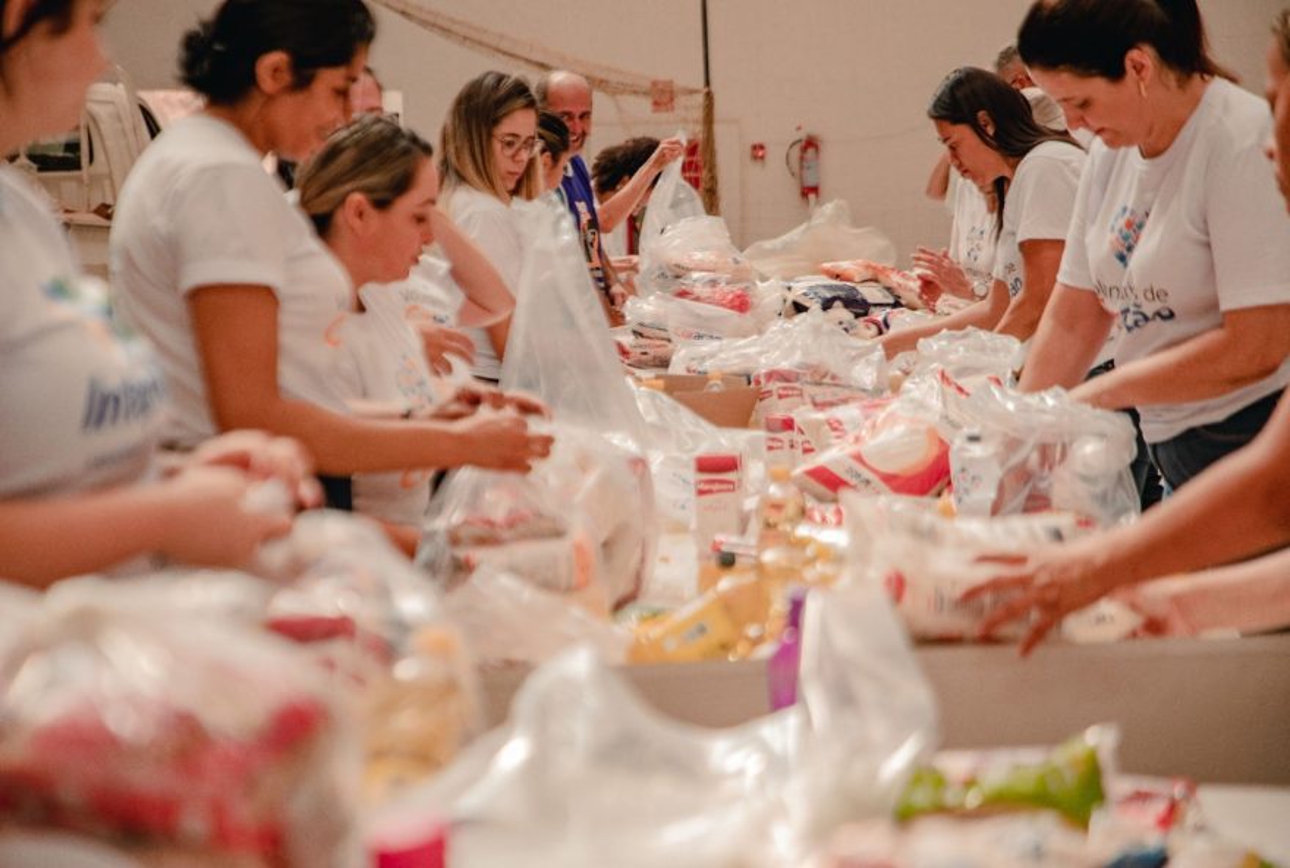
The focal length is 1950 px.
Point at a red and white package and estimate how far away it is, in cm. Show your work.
Position in the image: (881, 462)
Opposite edges: (793, 478), (949, 449)
Size in the image = sqrt((949 - 793)^2 + (478 - 449)^2) = 159 px
Physical size ≈ 25.7 cm
Distance from the camera = focal length * physical size / size in the image = 1950 * 25.7 / 159 = 315.2 cm
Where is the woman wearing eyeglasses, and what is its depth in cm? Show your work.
Position in the image: (490, 184)
Opposite edges: (490, 72), (490, 380)
Size in the image = 380 - 72 = 308 px
Physical size ≈ 63.9 cm
Distance from the camera = focal length * physical size / size in the image = 1950 * 63.9 / 308 = 404.6 cm
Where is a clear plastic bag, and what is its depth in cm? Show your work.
Position in the image: (566, 332)
Opposite edges: (528, 206), (598, 431)
Size in the image = sqrt((598 - 528)^2 + (431 - 206)^2) = 236 px
Physical size ≈ 39.3 cm
Distance from the camera = focal length * physical size / size in the image = 1950 * 39.3 / 236 = 324.7 cm
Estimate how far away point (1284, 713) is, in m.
2.222
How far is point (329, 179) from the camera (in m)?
3.014
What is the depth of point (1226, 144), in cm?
289.4
